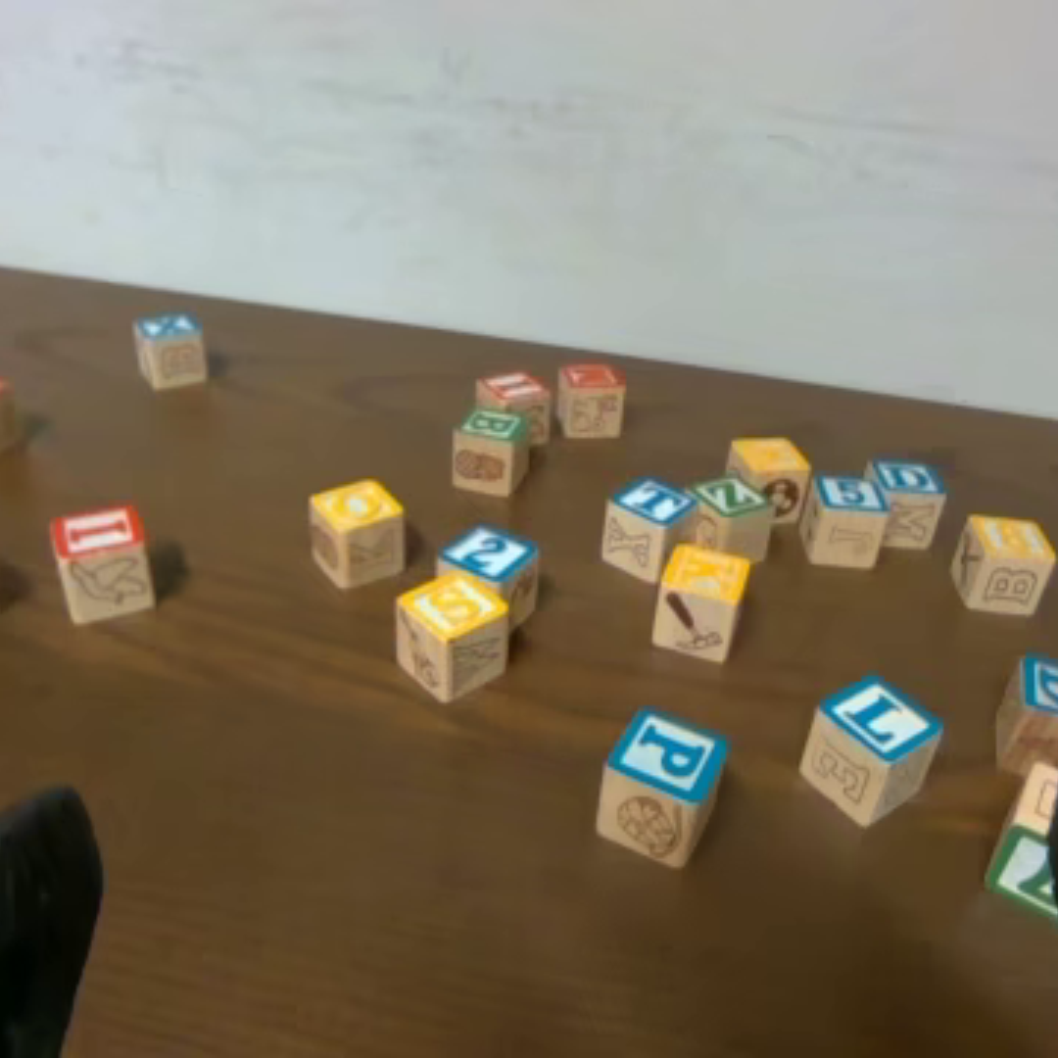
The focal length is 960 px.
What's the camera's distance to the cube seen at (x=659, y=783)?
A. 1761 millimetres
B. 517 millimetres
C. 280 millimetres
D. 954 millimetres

C.

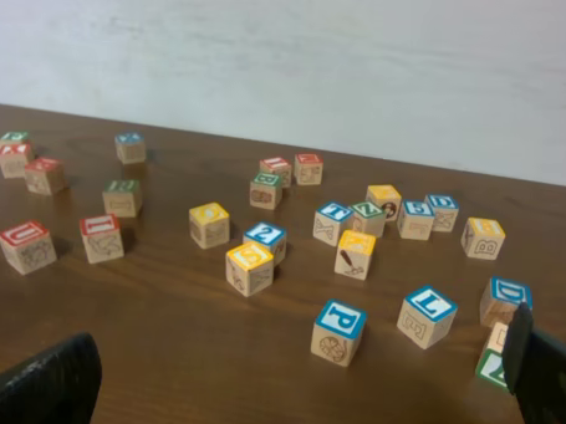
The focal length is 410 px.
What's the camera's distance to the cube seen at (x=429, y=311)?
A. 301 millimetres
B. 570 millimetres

A.

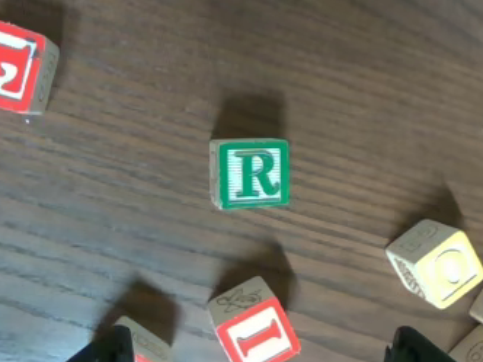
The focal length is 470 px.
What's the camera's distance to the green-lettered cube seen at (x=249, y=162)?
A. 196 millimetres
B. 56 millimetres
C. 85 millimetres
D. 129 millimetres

A.

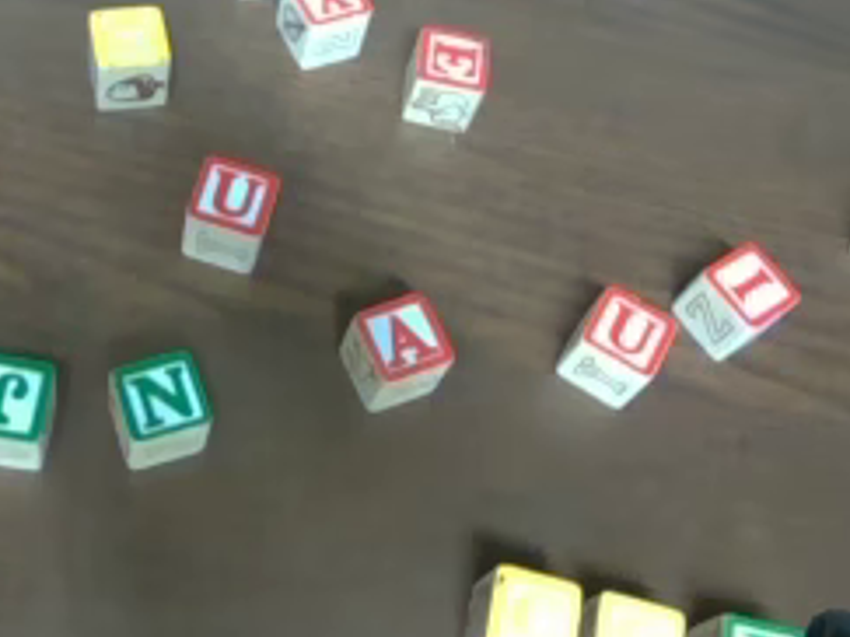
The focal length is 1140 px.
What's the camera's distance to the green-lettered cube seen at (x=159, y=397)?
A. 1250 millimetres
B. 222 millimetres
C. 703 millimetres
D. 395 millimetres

D.

